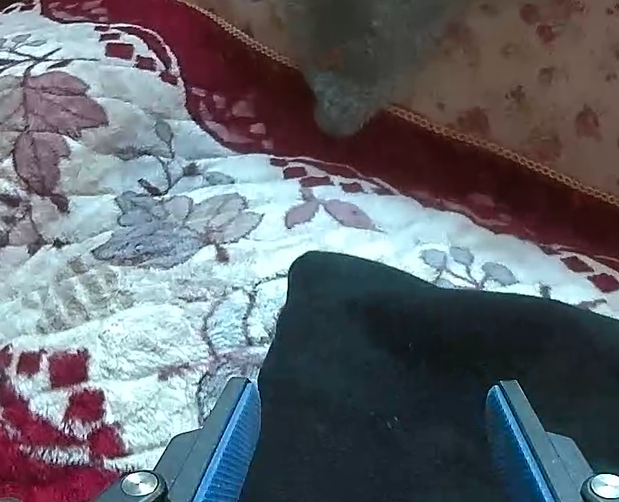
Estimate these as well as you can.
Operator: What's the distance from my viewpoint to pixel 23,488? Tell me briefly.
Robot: 20.7 centimeters, roughly.
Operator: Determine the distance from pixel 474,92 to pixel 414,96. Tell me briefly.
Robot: About 6.0 centimeters apart.
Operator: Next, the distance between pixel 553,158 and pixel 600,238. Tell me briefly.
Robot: Looks like 9.1 centimeters.
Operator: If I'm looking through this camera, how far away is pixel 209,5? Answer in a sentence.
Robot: That's 55.3 centimeters.
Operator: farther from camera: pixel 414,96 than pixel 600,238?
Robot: yes
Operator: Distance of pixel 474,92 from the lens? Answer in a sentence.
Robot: I'd say 45.4 centimeters.
